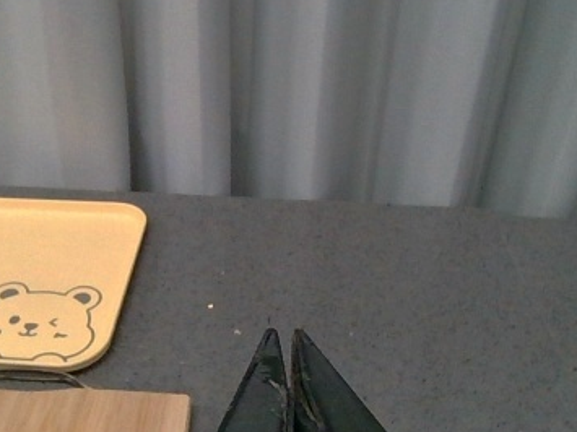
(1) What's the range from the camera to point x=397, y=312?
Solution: approx. 55.1 centimeters
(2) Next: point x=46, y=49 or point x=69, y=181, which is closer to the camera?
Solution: point x=46, y=49
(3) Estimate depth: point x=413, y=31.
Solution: approx. 64.4 centimeters
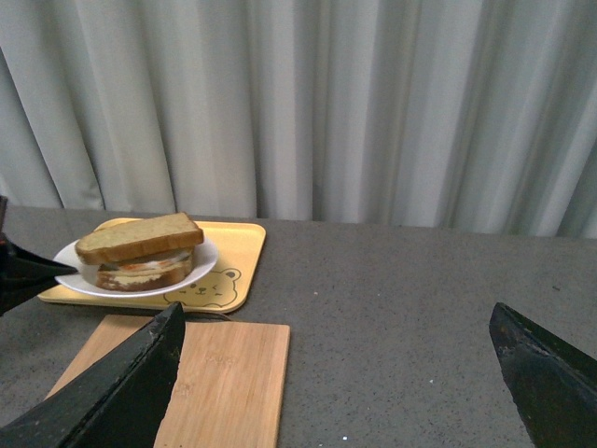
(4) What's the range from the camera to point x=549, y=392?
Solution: approx. 7.9 centimeters
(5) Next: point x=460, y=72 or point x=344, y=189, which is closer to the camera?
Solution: point x=460, y=72
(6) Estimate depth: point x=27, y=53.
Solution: approx. 58.4 centimeters
